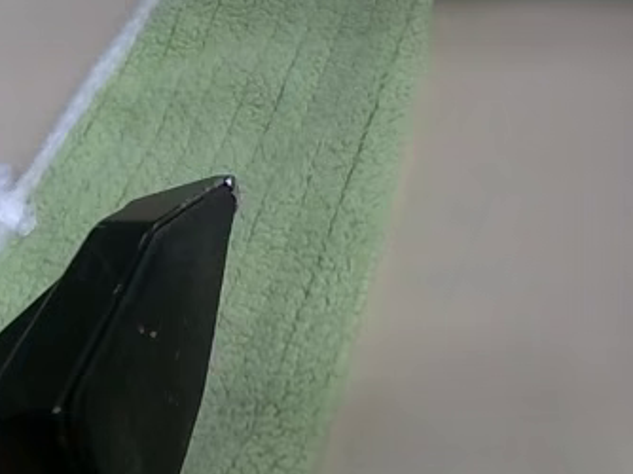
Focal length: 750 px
camera range to the spot at pixel <372, 334> = 19.9 cm.
the towel seen at <296, 145> observed depth = 23.9 cm.
shallower of the spot at pixel <296, 391> and the spot at pixel <552, 118> = The spot at pixel <296, 391>.
Euclidean distance the spot at pixel <296, 391> to the towel seen at <296, 145> = 8.1 cm.
depth reading for the spot at pixel <345, 61> = 25.6 cm.
Euclidean distance the spot at pixel <372, 334> to the spot at pixel <552, 118> = 9.1 cm.
camera-to-spot at pixel <234, 76> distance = 25.7 cm.
